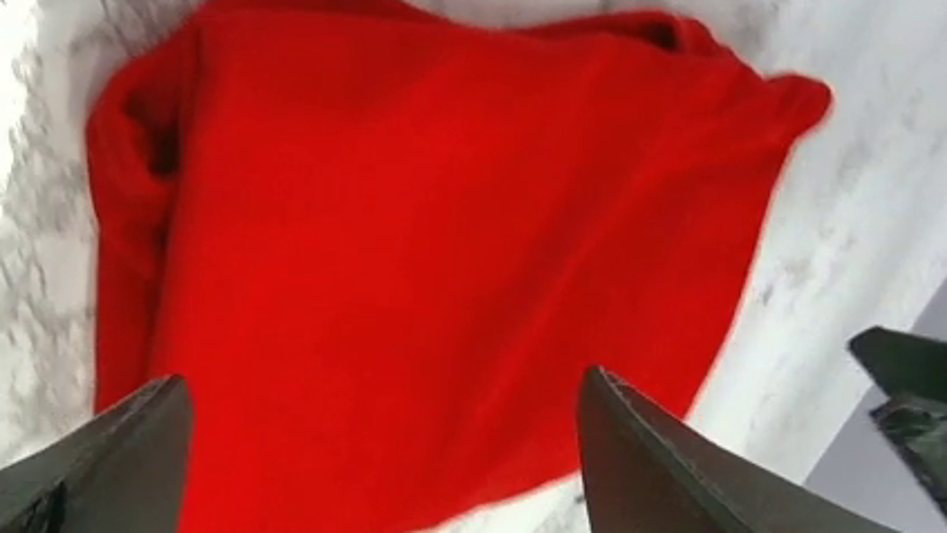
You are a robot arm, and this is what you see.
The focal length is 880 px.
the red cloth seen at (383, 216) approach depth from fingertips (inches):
3.3
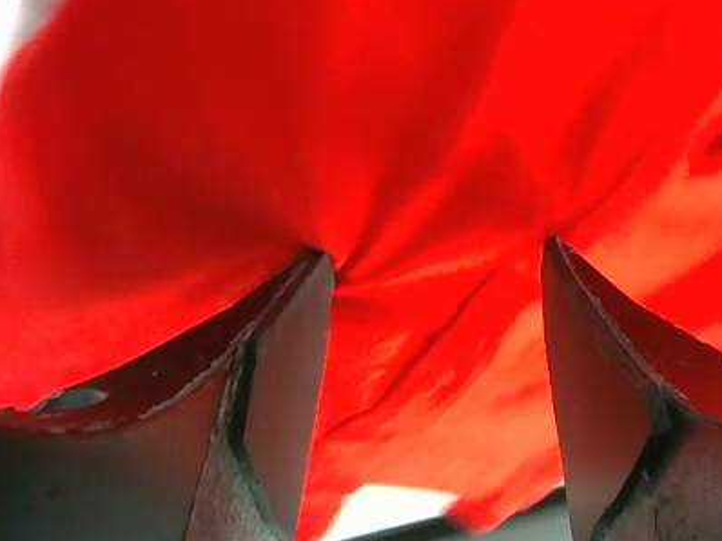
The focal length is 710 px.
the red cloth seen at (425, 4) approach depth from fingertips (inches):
0.5
